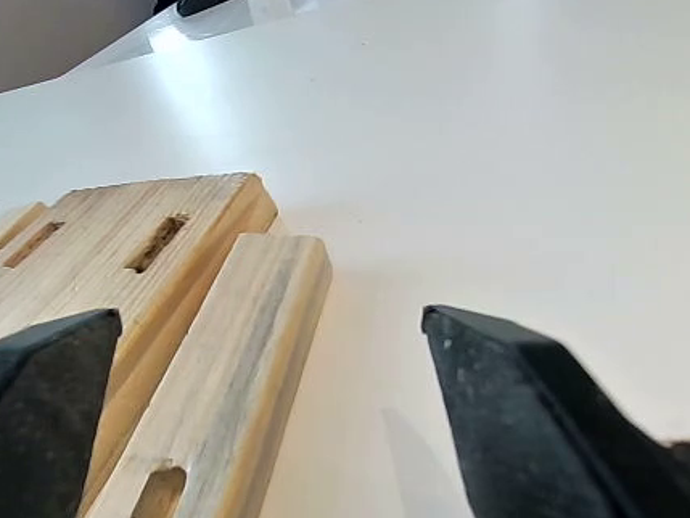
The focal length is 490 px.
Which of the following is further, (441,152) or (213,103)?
(213,103)

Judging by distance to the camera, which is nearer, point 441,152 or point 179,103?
point 441,152

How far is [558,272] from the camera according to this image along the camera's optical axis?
0.516 ft

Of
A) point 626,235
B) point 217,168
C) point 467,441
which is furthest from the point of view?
point 217,168

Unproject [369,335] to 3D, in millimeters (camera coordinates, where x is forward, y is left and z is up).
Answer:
(159, -8, -25)

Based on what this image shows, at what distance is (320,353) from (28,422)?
0.102m

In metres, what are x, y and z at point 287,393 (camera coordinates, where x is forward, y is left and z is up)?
(0.143, 0.017, -0.040)

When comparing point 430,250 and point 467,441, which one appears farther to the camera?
point 430,250

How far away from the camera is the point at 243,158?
0.292 m

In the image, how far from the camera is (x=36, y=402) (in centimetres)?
6.7

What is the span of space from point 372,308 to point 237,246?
0.193 ft

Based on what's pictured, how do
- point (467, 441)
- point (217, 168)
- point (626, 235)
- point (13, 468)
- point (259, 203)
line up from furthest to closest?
point (217, 168) → point (259, 203) → point (626, 235) → point (467, 441) → point (13, 468)

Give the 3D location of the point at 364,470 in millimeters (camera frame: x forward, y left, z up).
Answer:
(124, -5, -54)

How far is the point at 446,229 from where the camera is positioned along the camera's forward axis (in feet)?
0.621

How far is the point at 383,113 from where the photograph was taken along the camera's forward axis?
28.2 centimetres

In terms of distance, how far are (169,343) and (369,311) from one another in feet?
0.229

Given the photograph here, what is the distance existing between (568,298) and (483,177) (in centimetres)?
7.4

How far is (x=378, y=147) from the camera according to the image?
0.834ft

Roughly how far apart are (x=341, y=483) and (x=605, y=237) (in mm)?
111

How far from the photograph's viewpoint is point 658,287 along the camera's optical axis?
144 mm

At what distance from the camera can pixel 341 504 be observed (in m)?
0.118

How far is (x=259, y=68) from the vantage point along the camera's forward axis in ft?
1.381

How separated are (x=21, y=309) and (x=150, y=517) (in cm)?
11.5
